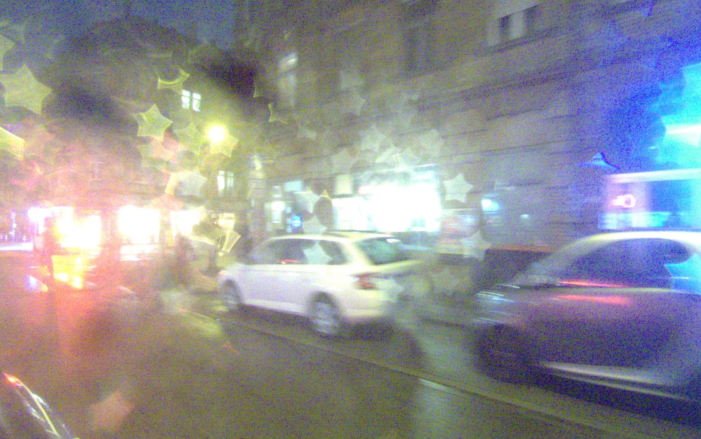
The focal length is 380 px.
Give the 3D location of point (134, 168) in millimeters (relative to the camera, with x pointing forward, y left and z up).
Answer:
(31218, 17985, 4118)

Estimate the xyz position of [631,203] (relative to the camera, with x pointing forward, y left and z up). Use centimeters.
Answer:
(709, -516, 28)

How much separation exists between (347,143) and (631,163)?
22.5 ft

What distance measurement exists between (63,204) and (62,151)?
4.49 metres

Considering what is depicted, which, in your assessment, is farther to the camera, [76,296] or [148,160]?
[148,160]

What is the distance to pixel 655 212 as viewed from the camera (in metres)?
6.86

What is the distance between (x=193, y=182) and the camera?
1212 inches

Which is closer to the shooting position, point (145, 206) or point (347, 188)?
point (347, 188)

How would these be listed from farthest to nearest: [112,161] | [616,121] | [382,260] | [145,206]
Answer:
[145,206] → [112,161] → [616,121] → [382,260]

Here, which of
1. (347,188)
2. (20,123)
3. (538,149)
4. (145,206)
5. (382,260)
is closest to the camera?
(382,260)

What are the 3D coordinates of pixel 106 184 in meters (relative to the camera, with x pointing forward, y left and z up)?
(29.68, 19.35, 2.67)

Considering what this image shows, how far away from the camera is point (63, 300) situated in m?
8.01

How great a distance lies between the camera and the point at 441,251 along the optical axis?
358 inches

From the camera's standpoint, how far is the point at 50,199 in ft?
115

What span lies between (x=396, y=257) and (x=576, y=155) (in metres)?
4.62

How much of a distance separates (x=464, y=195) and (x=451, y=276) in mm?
1861

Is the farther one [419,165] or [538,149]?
[419,165]

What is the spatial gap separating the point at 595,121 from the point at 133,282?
11.6 metres

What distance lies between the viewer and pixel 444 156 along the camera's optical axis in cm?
923

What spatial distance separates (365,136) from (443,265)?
14.0 feet

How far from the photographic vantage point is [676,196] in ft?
21.9

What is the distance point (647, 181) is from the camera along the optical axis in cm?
693

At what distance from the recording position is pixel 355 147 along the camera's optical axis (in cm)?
1117
